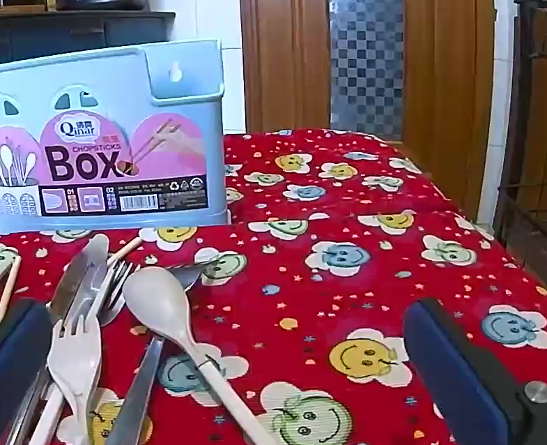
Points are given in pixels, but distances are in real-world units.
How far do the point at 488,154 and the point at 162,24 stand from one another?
1247mm

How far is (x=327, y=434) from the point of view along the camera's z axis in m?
0.143

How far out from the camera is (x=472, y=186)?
4.635ft

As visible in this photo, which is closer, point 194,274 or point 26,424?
point 26,424

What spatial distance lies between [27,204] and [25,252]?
0.148ft

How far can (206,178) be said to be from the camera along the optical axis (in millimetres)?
289

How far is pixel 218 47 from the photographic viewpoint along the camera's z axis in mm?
289

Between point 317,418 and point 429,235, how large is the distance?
16.8 cm

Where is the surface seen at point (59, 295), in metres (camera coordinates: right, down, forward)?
(-0.110, 0.040, 0.202)

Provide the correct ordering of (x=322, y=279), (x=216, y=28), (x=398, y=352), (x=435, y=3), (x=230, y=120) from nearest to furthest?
(x=398, y=352) → (x=322, y=279) → (x=435, y=3) → (x=216, y=28) → (x=230, y=120)

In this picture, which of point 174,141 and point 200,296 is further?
point 174,141

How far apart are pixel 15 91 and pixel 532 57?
0.484 metres

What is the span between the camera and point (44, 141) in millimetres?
256

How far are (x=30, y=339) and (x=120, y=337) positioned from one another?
111 millimetres

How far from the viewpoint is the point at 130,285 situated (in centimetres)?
20.6

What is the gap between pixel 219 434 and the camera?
14.4cm

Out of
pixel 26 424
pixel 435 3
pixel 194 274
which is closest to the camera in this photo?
pixel 26 424

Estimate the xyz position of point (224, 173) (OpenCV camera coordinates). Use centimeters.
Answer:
(-3.4, -3.4, 29.6)

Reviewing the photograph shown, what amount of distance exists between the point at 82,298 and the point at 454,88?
4.550 feet

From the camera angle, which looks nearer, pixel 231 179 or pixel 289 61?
pixel 231 179

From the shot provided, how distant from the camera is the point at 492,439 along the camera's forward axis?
0.066m

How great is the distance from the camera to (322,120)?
1433mm

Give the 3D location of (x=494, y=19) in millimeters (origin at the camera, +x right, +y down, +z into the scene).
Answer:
(754, -639, 1166)
